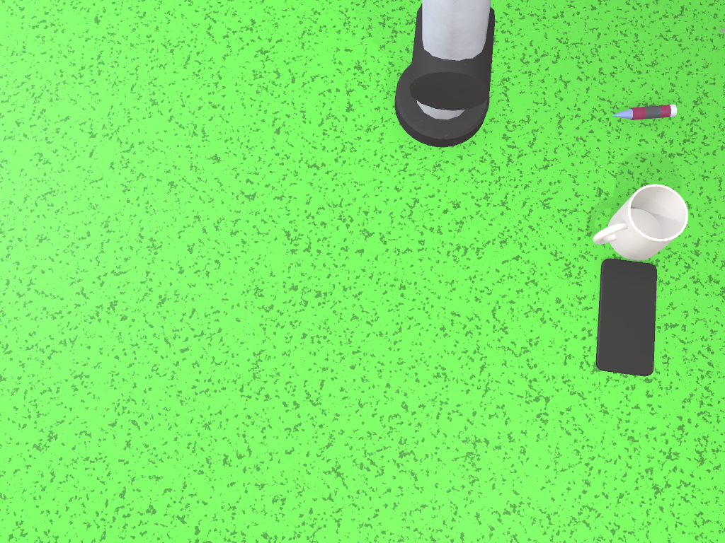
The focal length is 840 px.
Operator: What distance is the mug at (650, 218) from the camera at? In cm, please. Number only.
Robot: 114.3
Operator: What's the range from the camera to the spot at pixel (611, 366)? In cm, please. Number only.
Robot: 108.3
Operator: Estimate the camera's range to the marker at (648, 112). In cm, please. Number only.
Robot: 117.1
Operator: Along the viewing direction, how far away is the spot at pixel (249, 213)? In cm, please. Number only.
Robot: 113.8
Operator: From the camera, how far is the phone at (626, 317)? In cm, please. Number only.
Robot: 110.1
